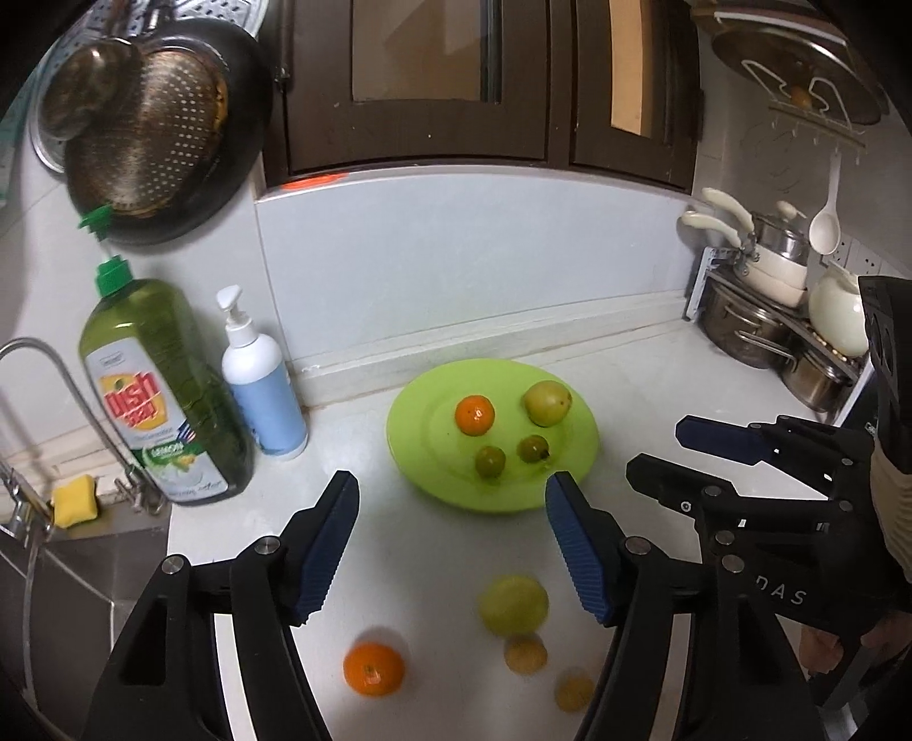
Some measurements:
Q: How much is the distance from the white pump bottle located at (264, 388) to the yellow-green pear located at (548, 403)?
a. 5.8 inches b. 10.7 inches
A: b. 10.7 inches
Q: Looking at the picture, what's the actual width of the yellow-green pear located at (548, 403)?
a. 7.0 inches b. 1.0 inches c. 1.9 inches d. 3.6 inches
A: c. 1.9 inches
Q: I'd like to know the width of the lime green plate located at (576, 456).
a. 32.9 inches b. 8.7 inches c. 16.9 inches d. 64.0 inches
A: b. 8.7 inches
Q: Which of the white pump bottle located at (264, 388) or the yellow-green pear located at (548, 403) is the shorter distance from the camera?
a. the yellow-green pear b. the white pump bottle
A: b. the white pump bottle
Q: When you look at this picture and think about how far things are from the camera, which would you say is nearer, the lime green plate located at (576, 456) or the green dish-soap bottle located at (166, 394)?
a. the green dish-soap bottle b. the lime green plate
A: a. the green dish-soap bottle
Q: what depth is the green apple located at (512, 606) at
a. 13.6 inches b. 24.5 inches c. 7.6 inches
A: c. 7.6 inches
